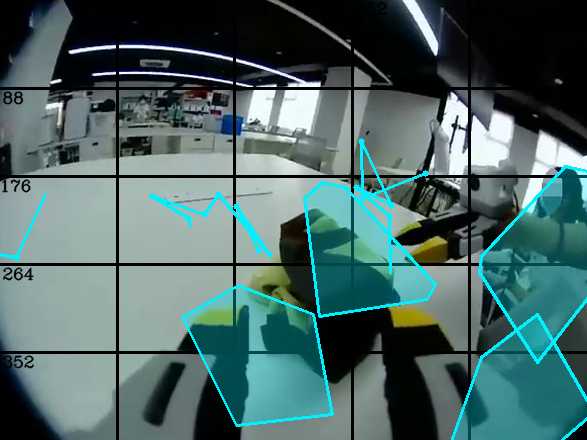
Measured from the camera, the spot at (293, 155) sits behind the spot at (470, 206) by 273.5 cm.
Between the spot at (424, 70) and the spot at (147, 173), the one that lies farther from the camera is the spot at (424, 70).
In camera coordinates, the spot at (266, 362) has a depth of 16.3 cm.
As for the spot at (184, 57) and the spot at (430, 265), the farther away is the spot at (184, 57).
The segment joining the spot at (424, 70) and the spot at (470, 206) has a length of 434.1 cm.
